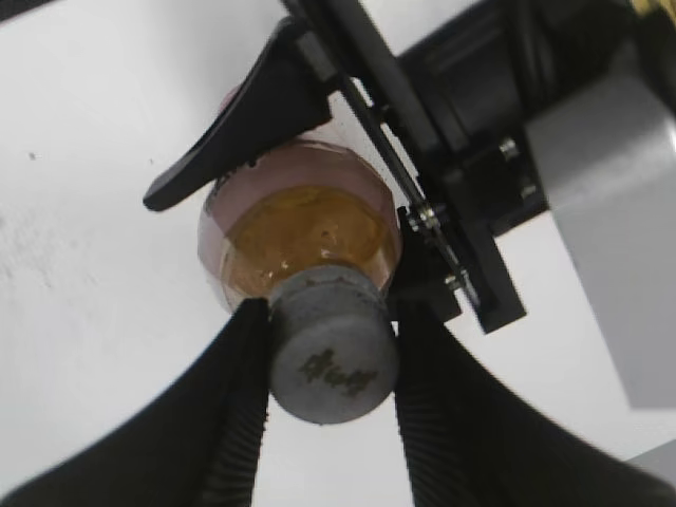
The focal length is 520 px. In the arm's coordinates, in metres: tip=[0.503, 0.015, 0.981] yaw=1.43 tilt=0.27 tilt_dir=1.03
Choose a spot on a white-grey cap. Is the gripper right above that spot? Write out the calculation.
White-grey cap: pixel (334, 370)
Going straight down, the gripper lands at: (335, 342)
Error right in the picture ≈ -0.005 m
Error up in the picture ≈ 0.008 m, after correcting for the viewing angle (in raw pixels, the point is below the landing spot)
Picture right, in the arm's axes = (cos(yaw), sin(yaw)) = (cos(1.43), sin(1.43)) = (0.140, 0.990)
Picture up, in the arm's axes = (-sin(yaw), cos(yaw)) = (-0.990, 0.140)
Move = error right * picture right + error up * picture up = -0.005 * (0.140, 0.990) + 0.008 * (-0.990, 0.140) = (-0.009, -0.004) m
Target = tip + move = (0.503, 0.015) + (-0.009, -0.004) = (0.494, 0.011) m
Distance to move = sqrt((-0.009)^2 + (-0.004)^2) = 0.010 m
Lined up (within 0.02 m)? 0.010 < 0.02, so yes
